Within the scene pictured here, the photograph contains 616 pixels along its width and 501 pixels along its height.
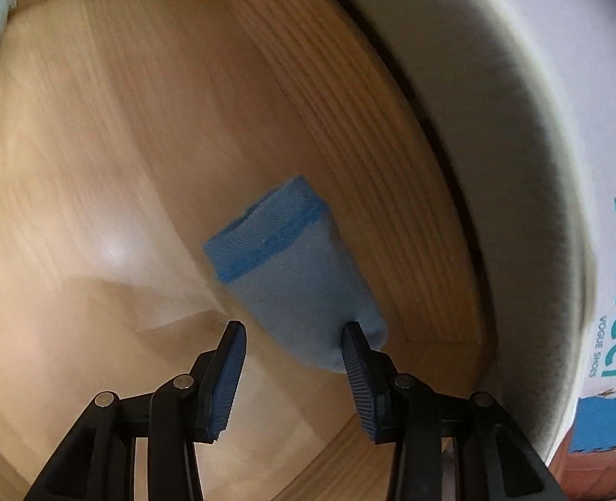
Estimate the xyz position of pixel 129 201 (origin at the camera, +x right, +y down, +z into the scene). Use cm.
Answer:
(-9.2, -2.6, 12.2)

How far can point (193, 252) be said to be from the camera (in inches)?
5.55

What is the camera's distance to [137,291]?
0.121 meters

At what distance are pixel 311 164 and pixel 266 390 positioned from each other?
0.498ft

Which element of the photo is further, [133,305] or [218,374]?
[133,305]

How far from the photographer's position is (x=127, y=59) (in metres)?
0.118

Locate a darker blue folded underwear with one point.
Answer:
(296, 268)

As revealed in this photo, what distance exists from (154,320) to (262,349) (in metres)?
0.067

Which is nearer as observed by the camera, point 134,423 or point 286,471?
point 134,423

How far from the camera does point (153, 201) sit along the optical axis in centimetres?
13.0

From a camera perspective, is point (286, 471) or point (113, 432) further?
point (286, 471)

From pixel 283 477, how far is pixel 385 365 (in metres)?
0.152

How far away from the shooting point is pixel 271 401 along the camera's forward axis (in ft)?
0.525

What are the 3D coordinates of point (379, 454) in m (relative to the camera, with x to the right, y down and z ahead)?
(0.052, 0.142, 0.151)

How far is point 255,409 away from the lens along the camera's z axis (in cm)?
15.3

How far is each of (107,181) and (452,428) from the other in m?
0.181

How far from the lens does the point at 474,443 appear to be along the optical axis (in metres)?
0.051

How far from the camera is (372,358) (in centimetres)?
9.4
